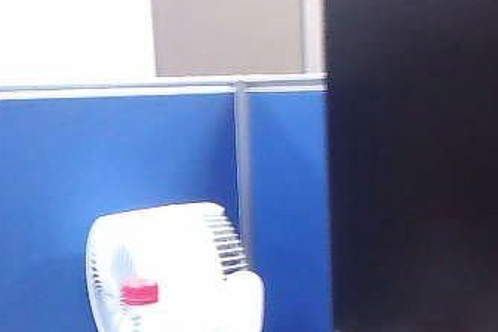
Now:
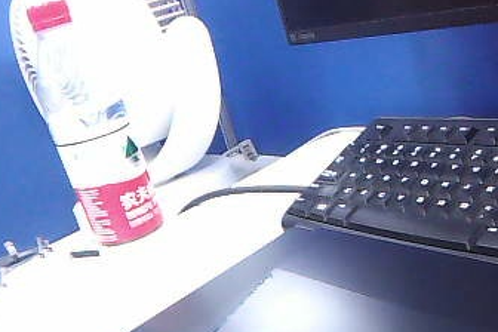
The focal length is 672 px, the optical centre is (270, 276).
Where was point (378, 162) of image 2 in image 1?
out of view
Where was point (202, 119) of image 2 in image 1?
out of view
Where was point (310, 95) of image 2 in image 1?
out of view
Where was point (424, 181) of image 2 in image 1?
out of view
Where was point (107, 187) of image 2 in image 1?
out of view
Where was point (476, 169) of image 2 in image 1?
out of view
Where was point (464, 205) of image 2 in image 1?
out of view
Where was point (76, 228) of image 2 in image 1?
out of view
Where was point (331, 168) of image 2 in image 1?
out of view
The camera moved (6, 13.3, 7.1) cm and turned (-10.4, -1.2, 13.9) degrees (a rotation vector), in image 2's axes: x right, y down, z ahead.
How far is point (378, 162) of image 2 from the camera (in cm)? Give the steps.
Match in image 1: out of view, so can't triangulate
Depth by eye ≈ 56.6 cm
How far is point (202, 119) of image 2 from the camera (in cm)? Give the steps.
Match in image 1: out of view, so can't triangulate
Depth by eye ≈ 75.9 cm
